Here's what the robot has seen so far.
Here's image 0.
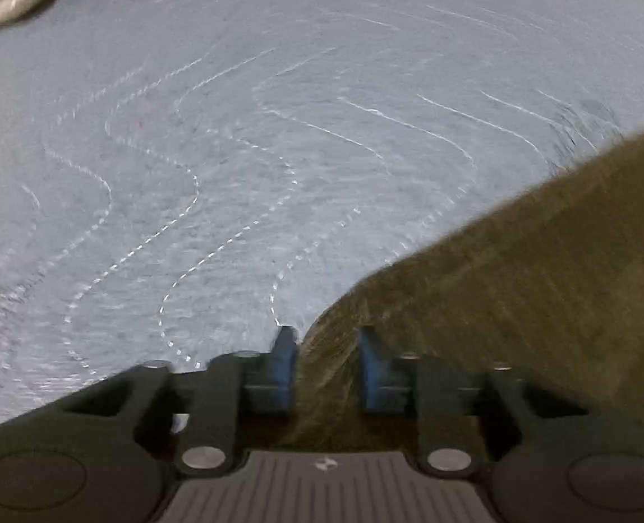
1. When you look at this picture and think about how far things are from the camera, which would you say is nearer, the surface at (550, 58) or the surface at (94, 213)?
surface at (94, 213)
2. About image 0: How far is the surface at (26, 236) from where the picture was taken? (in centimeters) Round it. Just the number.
22
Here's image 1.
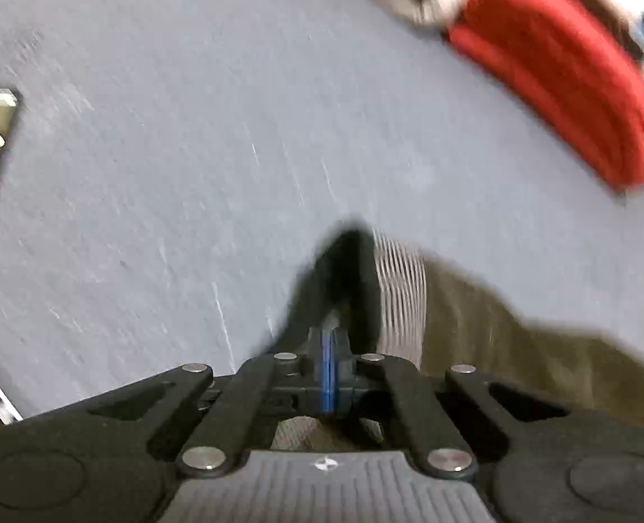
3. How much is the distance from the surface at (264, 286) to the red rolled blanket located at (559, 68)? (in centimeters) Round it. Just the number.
80
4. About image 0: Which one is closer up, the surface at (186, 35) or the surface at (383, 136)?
surface at (383, 136)
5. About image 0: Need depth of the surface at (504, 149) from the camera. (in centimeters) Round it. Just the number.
24
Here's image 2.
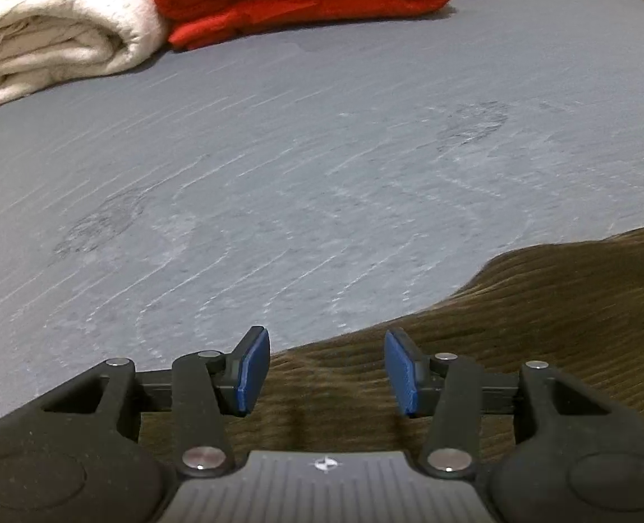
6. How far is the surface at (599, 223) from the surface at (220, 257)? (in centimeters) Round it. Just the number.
34
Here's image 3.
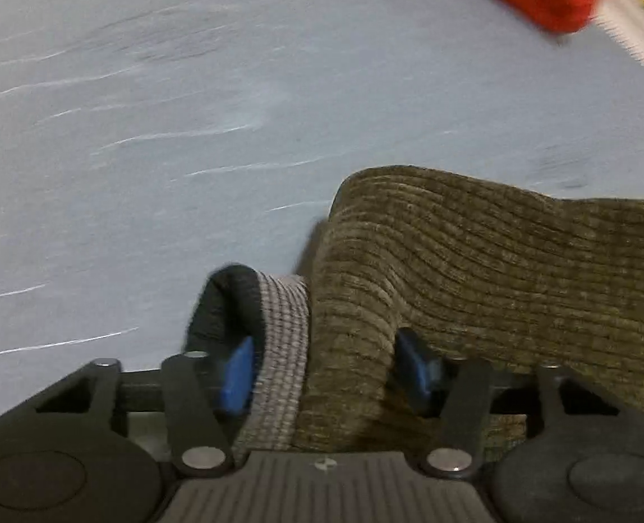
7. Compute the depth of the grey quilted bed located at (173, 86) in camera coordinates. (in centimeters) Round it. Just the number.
27
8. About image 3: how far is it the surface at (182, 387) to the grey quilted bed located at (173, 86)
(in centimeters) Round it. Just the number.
26
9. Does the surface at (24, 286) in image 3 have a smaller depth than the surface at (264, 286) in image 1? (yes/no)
yes
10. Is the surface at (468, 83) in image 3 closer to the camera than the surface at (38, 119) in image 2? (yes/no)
yes
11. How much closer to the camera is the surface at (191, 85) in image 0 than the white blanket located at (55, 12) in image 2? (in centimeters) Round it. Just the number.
31
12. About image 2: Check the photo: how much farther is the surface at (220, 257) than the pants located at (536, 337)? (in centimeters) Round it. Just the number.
12
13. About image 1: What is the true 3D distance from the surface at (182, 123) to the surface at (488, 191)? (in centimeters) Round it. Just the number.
38
